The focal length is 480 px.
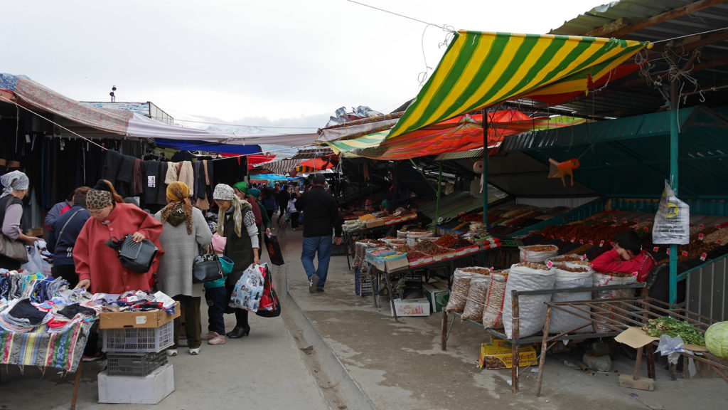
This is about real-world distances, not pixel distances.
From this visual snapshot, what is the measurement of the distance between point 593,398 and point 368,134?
6458 mm

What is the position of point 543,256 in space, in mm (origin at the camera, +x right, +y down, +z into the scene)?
(2086, 599, 5590)

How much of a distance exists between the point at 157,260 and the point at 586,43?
4382 millimetres

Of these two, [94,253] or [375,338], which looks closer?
[94,253]

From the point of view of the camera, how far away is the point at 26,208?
20.6ft

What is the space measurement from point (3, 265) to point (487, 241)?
245 inches

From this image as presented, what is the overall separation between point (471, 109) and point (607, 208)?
4753 mm

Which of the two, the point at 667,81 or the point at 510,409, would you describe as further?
the point at 667,81

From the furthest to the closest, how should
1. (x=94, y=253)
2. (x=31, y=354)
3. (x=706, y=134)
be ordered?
(x=706, y=134)
(x=94, y=253)
(x=31, y=354)

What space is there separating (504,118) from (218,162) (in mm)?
5217

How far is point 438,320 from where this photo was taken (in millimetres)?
6832

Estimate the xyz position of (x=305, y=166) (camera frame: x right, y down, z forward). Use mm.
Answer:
(-2496, -1618, 20469)

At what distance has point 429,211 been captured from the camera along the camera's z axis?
529 inches

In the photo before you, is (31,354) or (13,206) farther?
(13,206)

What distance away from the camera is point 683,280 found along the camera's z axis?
4746mm

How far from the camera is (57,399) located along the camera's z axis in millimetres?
4125

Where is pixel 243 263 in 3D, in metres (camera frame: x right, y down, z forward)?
(-1.46, 0.71, 5.82)

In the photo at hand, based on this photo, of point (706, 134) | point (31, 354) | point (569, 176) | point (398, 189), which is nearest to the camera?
point (31, 354)

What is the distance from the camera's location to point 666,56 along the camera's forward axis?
172 inches

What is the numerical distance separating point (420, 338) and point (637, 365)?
7.96 ft

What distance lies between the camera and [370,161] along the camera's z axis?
51.4ft

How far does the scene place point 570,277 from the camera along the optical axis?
446 cm

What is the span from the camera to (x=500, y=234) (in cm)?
906
